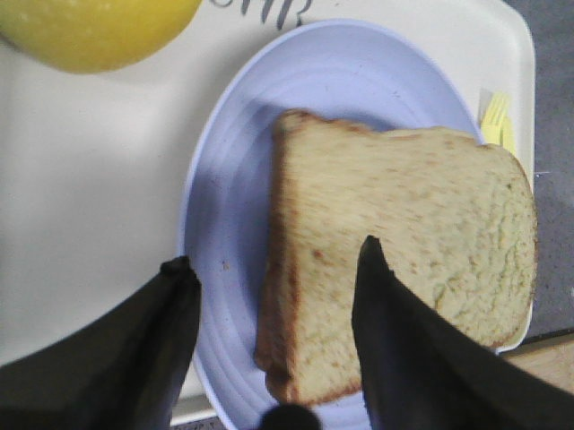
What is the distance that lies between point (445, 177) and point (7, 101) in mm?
184

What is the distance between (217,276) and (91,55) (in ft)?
0.321

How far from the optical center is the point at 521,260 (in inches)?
8.86

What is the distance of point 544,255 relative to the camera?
41.4 cm

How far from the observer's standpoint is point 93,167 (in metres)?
0.174

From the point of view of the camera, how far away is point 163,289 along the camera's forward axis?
3.87 inches

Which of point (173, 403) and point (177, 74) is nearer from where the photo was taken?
point (173, 403)

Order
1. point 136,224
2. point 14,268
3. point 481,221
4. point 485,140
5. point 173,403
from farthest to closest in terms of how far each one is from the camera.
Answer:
point 485,140 > point 481,221 > point 136,224 > point 14,268 > point 173,403

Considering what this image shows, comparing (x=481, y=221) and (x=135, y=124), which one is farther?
(x=481, y=221)

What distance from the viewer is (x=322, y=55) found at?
23.7 centimetres

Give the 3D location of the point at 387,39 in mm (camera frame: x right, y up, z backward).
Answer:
(56, 87, -247)

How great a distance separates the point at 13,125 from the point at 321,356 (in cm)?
14.3

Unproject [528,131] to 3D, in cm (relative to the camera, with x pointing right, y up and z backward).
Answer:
(20.3, 5.4, -37.3)

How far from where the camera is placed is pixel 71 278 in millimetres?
168

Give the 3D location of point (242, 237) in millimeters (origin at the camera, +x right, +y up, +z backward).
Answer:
(-20, -19, -198)

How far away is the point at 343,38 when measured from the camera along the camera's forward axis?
0.772 feet

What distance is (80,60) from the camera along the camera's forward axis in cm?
14.7

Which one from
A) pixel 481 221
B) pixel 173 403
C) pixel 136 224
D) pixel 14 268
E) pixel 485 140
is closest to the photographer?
pixel 173 403

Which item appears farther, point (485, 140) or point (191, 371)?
point (485, 140)

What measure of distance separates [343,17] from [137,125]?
14.1cm

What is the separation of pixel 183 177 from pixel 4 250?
0.072 m

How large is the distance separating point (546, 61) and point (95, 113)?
17.01 inches

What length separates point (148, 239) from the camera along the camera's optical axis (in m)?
0.187
